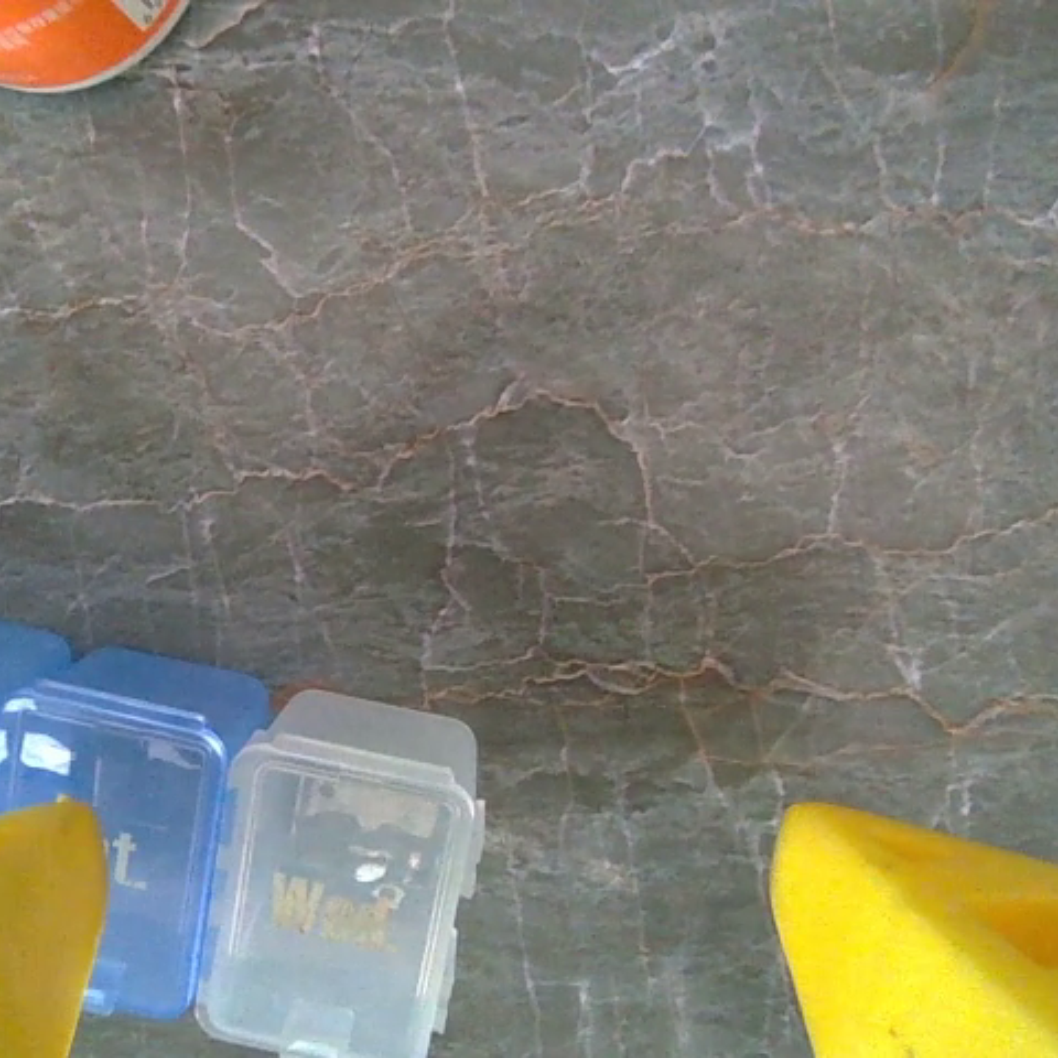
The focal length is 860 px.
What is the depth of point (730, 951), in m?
0.120
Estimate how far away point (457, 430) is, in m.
0.113
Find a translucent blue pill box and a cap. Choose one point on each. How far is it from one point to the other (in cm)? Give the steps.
Translucent blue pill box: pixel (131, 732), depth ≈ 10.0 cm
Cap: pixel (347, 865), depth ≈ 10.1 cm
Difference across the image ≈ 3.0 cm
Depth difference = 10.1 - 10.0 = 0.1 cm
Straight-line distance = sqrt(difference across the image^2 + depth difference^2) = sqrt(3.0^2 + 0.1^2) = 3.0 cm
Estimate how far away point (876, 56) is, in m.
0.101
